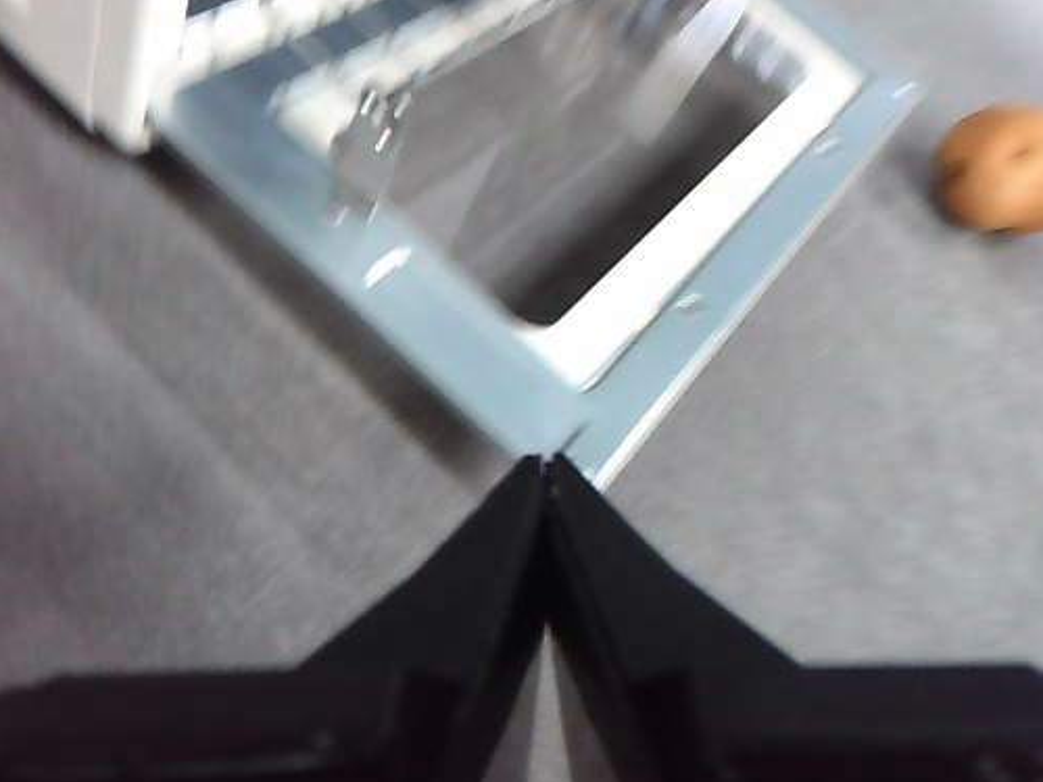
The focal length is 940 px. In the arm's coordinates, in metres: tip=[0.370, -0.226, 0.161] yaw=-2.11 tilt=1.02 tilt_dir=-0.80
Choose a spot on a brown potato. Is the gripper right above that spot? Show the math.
Brown potato: pixel (1016, 167)
Where the gripper would land: (319, 737)
Error right in the picture ≈ 0.280 m
Error up in the picture ≈ 0.254 m
Picture right, in the arm's axes = (cos(yaw), sin(yaw)) = (cos(-2.11), sin(-2.11)) = (-0.513, -0.858)
Picture up, in the arm's axes = (-sin(yaw), cos(yaw)) = (0.858, -0.513)
Move = error right × picture right + error up × picture up = 0.280 × (-0.513, -0.858) + 0.254 × (0.858, -0.513) = (0.074, -0.371) m
New position = tip + move = (0.370, -0.226) + (0.074, -0.371) = (0.444, -0.597) m
Distance to move = √(0.074² + (-0.371)²) = 0.378 m
Lined up (within 0.02 m)? 0.378 ≥ 0.02, so no
